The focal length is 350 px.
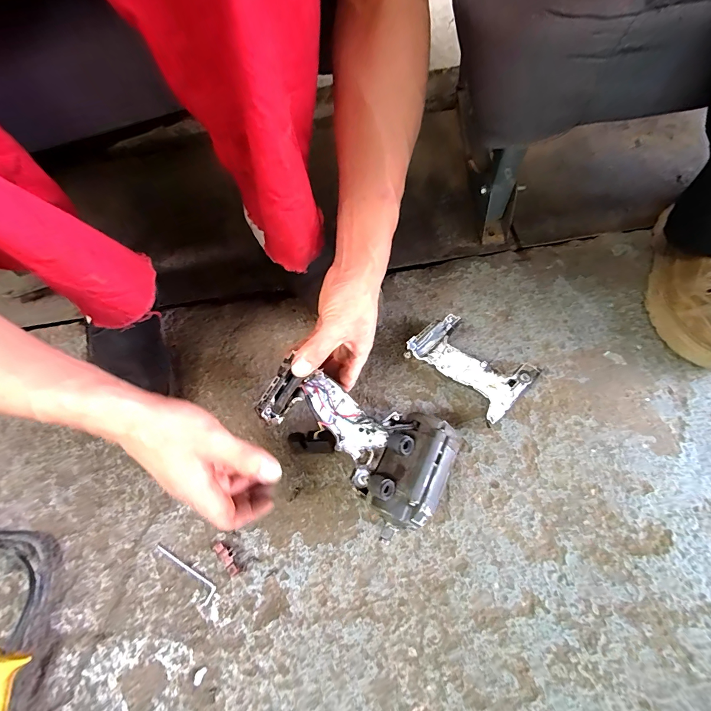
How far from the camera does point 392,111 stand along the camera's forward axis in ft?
1.044

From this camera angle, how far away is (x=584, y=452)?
1.381 ft

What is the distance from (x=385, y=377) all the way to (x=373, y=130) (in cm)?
28.3

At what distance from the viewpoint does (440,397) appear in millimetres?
458

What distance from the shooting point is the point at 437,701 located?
335 mm

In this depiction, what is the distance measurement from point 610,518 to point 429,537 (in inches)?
7.96

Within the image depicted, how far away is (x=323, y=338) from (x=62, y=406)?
0.209m

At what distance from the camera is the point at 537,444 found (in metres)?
0.427

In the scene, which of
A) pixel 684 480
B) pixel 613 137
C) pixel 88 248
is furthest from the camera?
pixel 613 137

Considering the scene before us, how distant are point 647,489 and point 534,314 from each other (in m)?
0.247

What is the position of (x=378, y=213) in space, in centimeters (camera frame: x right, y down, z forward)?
(2.3, -14.2, 34.9)

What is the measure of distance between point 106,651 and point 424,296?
1.849ft

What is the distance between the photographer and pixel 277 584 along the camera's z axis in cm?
38.3

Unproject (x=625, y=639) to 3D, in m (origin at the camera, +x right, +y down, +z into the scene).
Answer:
(0.266, 0.279, 0.344)

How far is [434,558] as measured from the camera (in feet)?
1.257

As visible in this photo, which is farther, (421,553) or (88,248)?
(421,553)

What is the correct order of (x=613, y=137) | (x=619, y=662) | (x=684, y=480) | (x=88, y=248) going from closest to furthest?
(x=88, y=248) → (x=619, y=662) → (x=684, y=480) → (x=613, y=137)

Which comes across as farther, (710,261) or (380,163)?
(710,261)

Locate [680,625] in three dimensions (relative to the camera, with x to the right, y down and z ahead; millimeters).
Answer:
(321, 267, 346)

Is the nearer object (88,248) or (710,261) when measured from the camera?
(88,248)

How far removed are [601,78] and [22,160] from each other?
52.4 centimetres

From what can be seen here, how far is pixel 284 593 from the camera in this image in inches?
14.91

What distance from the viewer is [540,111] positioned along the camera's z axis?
0.350 m
